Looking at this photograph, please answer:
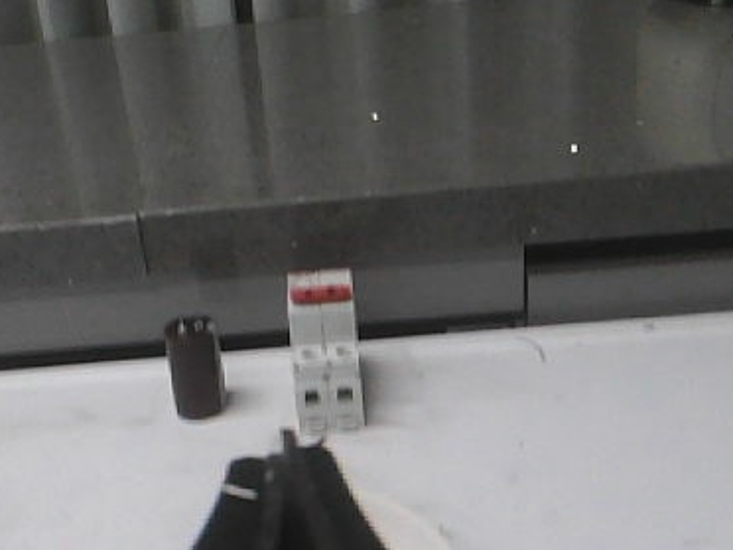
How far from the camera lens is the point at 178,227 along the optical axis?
0.563 meters

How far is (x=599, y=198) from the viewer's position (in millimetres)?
564

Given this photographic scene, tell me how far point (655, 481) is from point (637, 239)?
173 mm

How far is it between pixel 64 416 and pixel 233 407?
99 millimetres

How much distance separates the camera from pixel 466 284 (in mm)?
601

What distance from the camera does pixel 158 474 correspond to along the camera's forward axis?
494 mm

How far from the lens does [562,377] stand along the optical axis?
1.828 ft

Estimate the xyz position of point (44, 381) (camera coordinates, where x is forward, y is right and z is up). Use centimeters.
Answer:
(58.6, -19.9, -6.6)

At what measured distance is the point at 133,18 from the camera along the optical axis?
1.130 meters

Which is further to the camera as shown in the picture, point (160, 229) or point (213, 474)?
point (160, 229)

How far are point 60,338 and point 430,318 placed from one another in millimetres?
235

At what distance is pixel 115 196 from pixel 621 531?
0.347 metres

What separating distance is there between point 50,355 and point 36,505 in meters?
0.153

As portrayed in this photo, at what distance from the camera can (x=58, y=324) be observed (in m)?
0.597

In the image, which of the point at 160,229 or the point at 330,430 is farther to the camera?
the point at 160,229

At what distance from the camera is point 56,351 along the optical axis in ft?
1.992

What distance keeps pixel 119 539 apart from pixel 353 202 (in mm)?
228

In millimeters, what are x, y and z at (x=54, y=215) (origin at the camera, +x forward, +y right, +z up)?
(572, -189, 36)

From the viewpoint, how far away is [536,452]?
1.626 ft

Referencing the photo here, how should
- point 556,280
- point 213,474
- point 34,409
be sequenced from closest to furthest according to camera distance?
point 213,474 → point 34,409 → point 556,280

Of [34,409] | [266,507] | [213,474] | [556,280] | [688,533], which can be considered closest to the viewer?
[266,507]

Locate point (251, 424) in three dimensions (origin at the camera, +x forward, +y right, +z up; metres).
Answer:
(0.531, -0.063, -0.082)

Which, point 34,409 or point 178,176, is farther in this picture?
point 178,176
